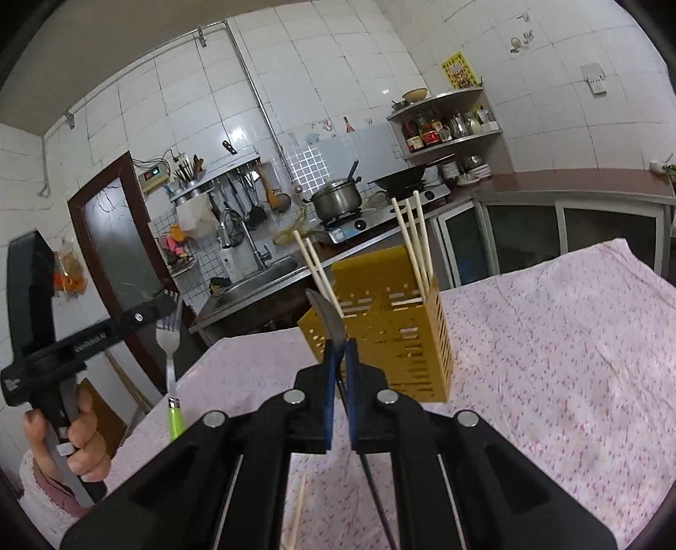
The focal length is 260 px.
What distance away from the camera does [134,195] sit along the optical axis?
4.030 feet

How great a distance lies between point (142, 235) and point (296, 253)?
3.405 feet

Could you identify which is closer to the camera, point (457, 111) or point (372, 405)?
point (372, 405)

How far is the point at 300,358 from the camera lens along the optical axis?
454 mm

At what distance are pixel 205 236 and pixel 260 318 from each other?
717mm

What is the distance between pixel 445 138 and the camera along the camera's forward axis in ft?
4.786

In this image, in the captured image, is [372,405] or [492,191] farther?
[492,191]

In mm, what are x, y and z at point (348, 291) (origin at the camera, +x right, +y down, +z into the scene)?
(13, 17, 338)

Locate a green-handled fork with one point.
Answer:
(169, 339)

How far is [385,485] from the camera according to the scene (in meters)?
0.182

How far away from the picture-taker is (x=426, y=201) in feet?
4.065

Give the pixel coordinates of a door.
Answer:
(114, 254)

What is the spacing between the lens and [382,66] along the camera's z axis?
1.522 metres

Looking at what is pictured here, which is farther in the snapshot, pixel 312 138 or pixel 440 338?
pixel 312 138

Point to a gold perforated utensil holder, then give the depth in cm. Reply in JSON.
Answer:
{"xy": [393, 330], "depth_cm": 24.3}

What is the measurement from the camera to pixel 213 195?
4.522 ft

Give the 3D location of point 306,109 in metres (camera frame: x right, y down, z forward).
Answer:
(-0.211, -1.110, 1.458)

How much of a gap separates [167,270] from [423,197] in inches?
61.92

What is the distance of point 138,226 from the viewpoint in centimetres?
128.1

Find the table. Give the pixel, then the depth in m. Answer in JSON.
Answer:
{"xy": [549, 360], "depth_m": 0.214}

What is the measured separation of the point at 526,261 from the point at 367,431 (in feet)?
4.700
